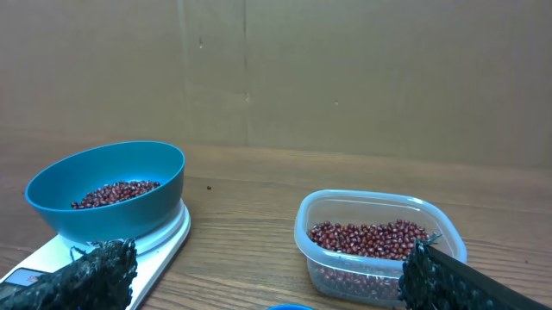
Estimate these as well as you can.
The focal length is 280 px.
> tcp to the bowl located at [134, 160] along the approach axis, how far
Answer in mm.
Looks like 295 mm.
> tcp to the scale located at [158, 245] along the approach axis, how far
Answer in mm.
Looks like 176 mm.
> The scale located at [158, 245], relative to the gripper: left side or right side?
Hmm, left.
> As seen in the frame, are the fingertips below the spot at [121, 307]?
No.
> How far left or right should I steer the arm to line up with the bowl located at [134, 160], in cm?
Roughly 20.6 cm to the left for the bowl located at [134, 160].
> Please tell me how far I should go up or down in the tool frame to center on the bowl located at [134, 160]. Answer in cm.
The up/down move of the end effector in its own frame that lines it up with the bowl located at [134, 160] is 10.8 cm down.
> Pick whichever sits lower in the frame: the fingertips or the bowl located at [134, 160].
In the frame, the fingertips appear lower than the bowl located at [134, 160].
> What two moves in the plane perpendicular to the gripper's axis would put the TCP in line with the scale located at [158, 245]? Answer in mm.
Aligning the claw with the scale located at [158, 245] in the gripper frame takes 135 mm to the left and 160 mm down.
